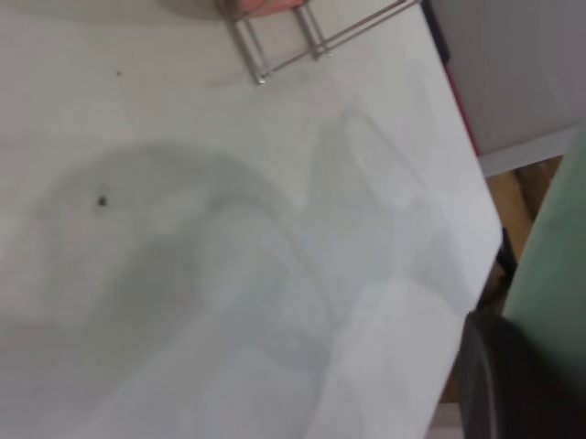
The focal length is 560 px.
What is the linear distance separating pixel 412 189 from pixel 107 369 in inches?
14.28

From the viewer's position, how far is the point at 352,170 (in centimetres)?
44.0

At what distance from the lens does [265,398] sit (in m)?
0.310

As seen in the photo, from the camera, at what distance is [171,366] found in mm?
260

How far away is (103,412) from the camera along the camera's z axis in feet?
0.739

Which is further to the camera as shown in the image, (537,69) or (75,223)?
(537,69)

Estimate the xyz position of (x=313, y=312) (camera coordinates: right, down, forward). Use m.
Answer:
(0.009, 0.056, 0.362)

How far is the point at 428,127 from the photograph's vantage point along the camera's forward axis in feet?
1.943

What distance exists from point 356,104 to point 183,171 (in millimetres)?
221

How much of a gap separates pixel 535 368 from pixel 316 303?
26.7 cm

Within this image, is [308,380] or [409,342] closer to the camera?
[308,380]

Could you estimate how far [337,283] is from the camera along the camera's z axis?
392mm

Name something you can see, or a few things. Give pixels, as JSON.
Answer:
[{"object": "plate", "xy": [549, 264]}]

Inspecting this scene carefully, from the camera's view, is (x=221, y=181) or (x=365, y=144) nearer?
(x=221, y=181)

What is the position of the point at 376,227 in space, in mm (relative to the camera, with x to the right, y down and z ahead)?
(63, 1, 455)

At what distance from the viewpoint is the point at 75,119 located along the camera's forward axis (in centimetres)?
24.4

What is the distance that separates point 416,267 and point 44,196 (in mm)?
351

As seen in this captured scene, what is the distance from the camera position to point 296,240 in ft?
1.186
